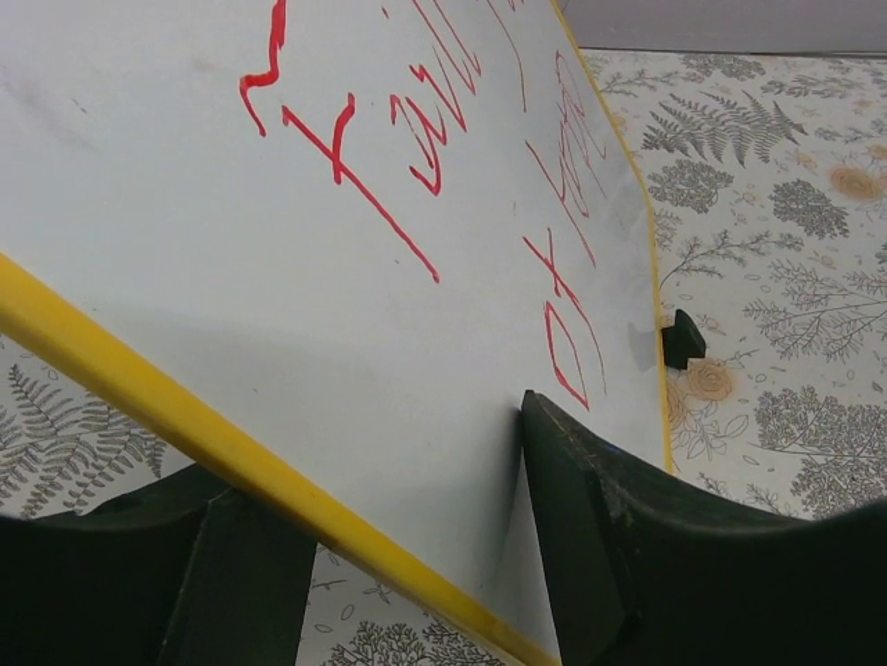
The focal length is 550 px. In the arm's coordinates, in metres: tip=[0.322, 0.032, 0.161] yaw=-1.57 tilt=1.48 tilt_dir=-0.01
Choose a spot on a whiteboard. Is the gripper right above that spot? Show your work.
Whiteboard: at (362, 218)
Where the gripper would land: (427, 403)
Error right in the picture ≈ -0.017 m
Error up in the picture ≈ 0.017 m
Picture right, in the arm's axes = (cos(yaw), sin(yaw)) = (cos(-1.57), sin(-1.57)) = (0.001, -1.000)
Picture up, in the arm's axes = (-sin(yaw), cos(yaw)) = (1.000, 0.001)
Move = error right * picture right + error up * picture up = -0.017 * (0.001, -1.000) + 0.017 * (1.000, 0.001) = (0.017, 0.017) m
New position = tip + move = (0.322, 0.032) + (0.017, 0.017) = (0.339, 0.049) m
Distance to move = sqrt(0.017^2 + 0.017^2) = 0.024 m
Lined up (within 0.02 m)? 0.024 >= 0.02, so no
